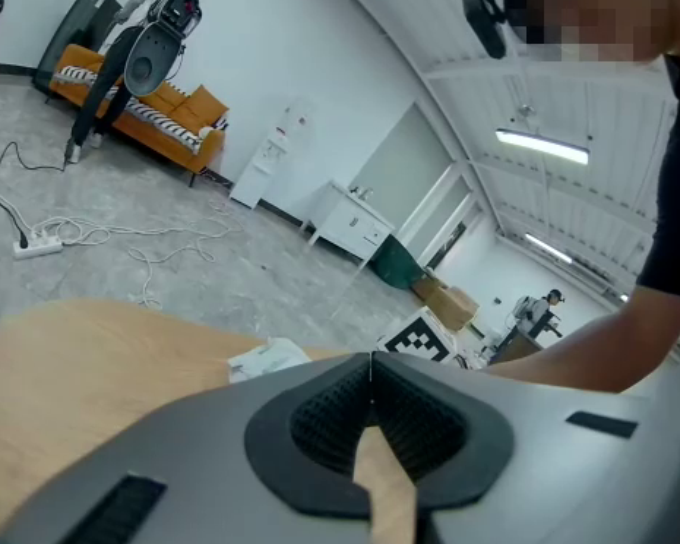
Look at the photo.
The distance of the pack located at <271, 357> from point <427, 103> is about 382 centimeters.
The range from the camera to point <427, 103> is 263 centimeters.
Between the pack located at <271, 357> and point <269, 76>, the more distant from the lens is point <269, 76>.
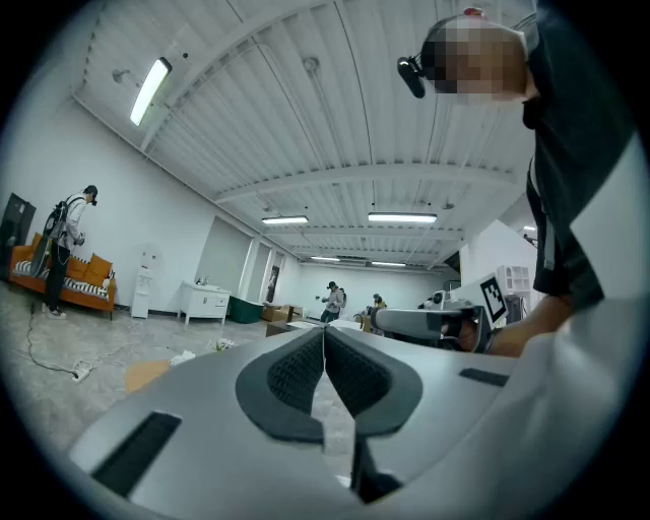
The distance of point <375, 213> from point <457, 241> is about 254 centimeters.
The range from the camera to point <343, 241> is 488 centimeters.
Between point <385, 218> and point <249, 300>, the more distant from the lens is point <249, 300>.
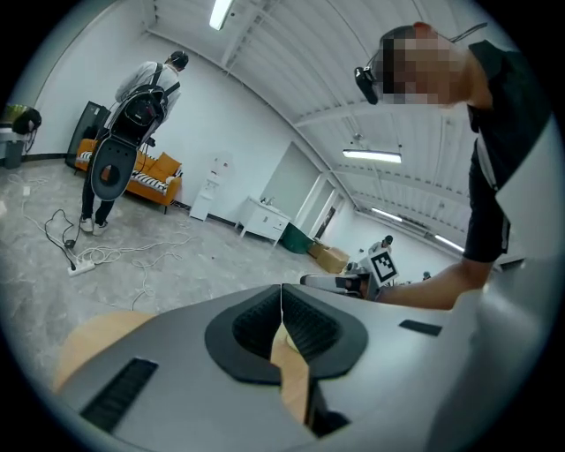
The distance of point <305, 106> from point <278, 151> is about 116 centimeters.
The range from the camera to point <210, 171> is 210 centimeters.
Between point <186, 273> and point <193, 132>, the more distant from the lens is point <193, 132>.
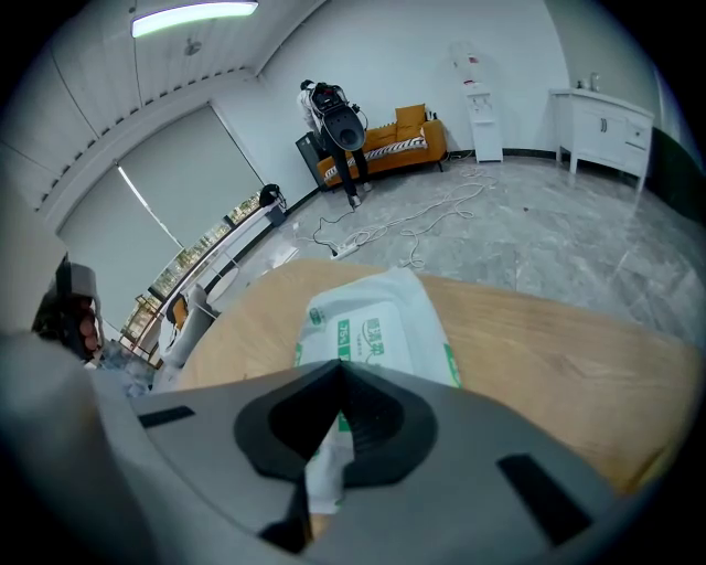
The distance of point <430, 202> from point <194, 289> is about 231 centimeters.
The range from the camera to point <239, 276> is 142 centimeters.
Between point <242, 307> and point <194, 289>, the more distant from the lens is point <194, 289>.
